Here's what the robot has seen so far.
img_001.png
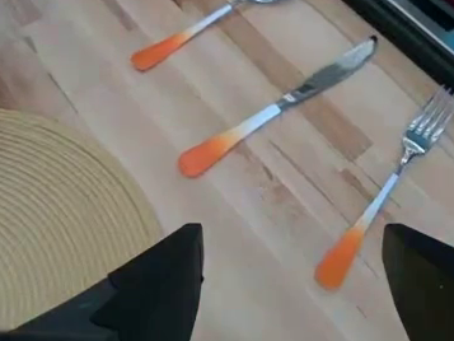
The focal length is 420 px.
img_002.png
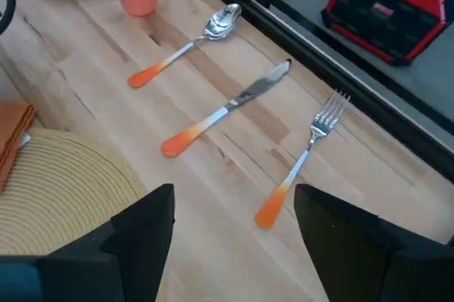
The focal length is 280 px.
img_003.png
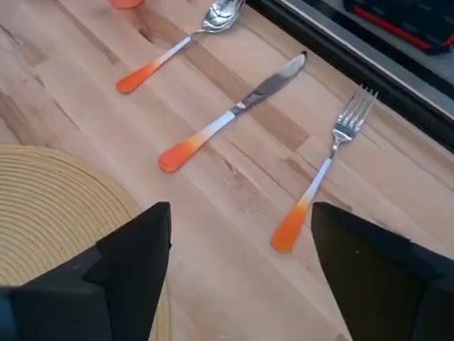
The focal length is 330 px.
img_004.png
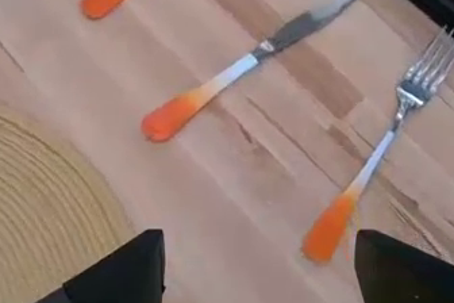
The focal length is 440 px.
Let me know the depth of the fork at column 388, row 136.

32.6 cm

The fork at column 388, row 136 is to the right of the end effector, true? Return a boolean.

True

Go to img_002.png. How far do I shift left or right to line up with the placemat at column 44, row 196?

20.2 cm to the left

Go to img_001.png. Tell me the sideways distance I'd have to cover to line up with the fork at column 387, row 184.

9.5 cm to the right

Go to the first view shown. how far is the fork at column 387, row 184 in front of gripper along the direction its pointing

22.5 cm

